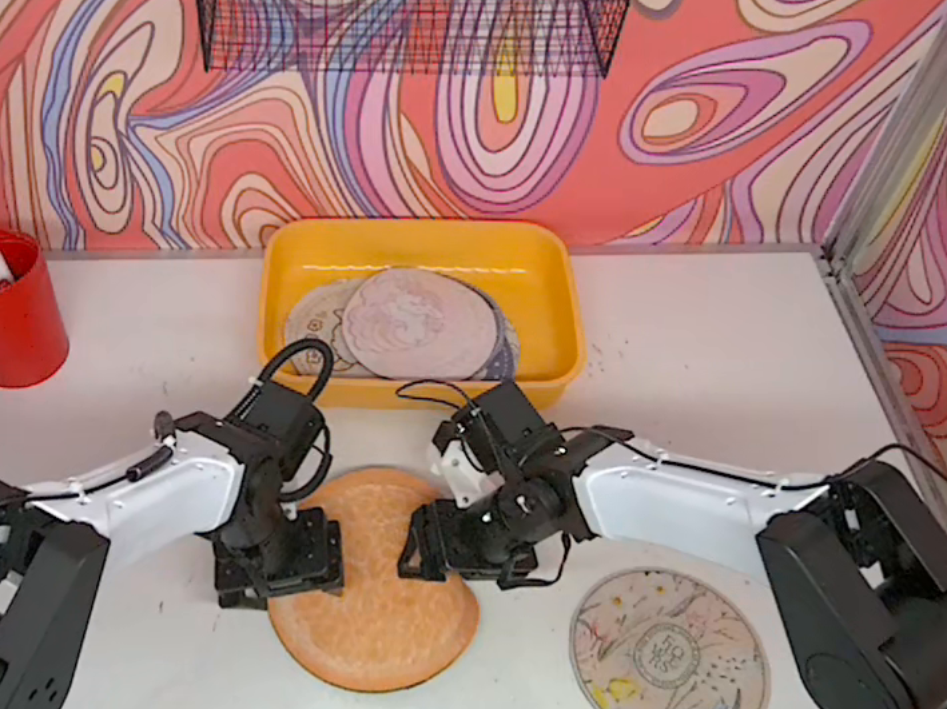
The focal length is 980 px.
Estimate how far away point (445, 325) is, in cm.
113.4
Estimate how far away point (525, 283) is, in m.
1.183
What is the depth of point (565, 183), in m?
1.191
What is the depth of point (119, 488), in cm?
58.3
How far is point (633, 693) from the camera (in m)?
0.881
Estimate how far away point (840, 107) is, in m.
1.116
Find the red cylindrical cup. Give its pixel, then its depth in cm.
(2, 287), 101.7 cm
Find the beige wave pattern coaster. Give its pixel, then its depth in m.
(664, 660), 0.898 m
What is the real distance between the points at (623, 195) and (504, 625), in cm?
56.3
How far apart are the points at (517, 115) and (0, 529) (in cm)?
79.3
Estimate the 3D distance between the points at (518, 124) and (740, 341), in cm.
36.3
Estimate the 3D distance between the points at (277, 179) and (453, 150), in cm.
21.4
